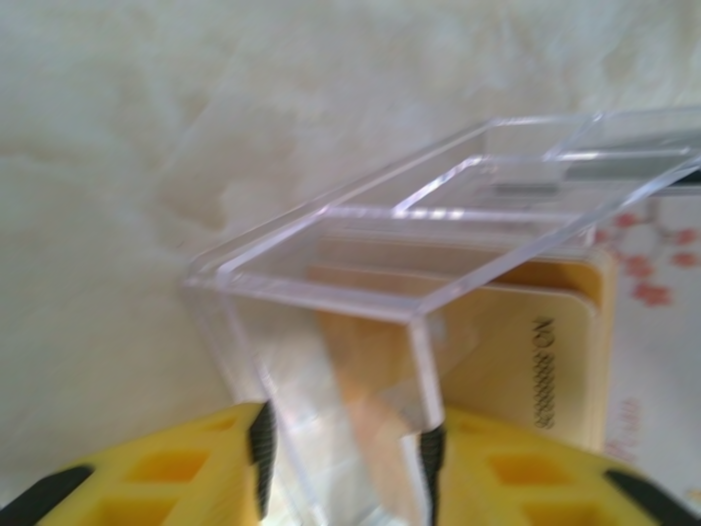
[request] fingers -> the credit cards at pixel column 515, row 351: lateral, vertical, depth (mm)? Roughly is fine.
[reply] Right 29 millimetres, up 27 millimetres, back 9 millimetres
